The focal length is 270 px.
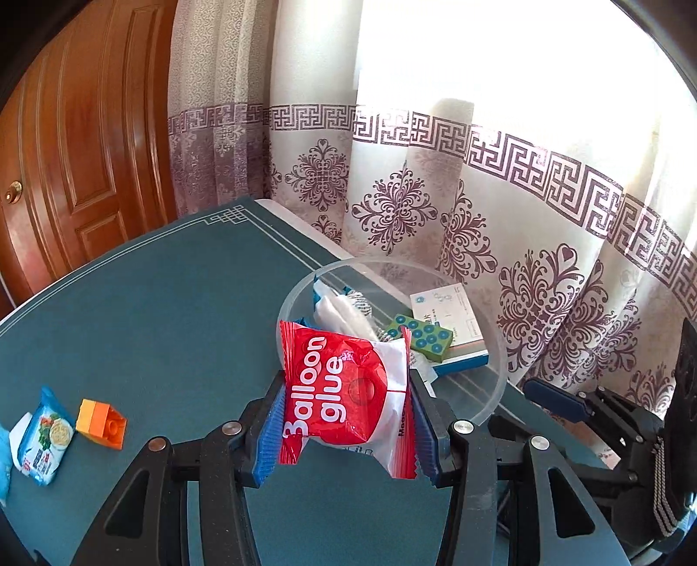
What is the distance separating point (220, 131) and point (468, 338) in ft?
1.76

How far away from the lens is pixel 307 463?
17.6cm

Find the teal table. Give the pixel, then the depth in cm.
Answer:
(152, 314), 25.5 cm

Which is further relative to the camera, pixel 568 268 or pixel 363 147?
pixel 363 147

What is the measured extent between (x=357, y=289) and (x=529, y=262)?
7.72 inches

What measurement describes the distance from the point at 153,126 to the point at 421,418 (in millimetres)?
1008

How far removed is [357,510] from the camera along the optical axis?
0.15m

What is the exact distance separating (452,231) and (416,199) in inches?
4.01

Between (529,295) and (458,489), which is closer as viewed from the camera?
(458,489)

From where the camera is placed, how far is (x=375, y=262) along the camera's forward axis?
0.32m

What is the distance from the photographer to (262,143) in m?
0.51

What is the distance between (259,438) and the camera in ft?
0.23

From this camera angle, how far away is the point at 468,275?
0.29 m

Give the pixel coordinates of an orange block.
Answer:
[100, 423]

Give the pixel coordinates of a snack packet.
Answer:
(42,440)

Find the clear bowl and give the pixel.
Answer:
(497, 361)

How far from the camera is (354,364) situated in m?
0.10

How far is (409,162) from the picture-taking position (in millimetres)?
316

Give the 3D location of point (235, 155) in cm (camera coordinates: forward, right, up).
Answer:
(43.4, -22.7, 29.7)

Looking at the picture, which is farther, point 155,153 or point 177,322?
point 155,153

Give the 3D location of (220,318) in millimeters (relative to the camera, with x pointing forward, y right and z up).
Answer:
(268, -142, -13)
